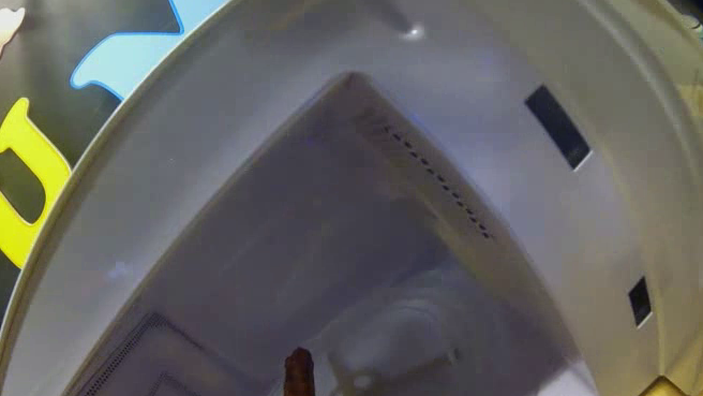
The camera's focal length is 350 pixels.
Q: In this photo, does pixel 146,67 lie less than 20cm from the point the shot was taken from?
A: nope
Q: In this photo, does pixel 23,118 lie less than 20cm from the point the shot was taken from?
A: nope
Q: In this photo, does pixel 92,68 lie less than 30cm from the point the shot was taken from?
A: nope
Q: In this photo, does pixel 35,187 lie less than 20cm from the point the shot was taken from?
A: nope
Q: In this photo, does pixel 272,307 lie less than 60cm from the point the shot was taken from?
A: yep
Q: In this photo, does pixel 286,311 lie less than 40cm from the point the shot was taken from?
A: yep
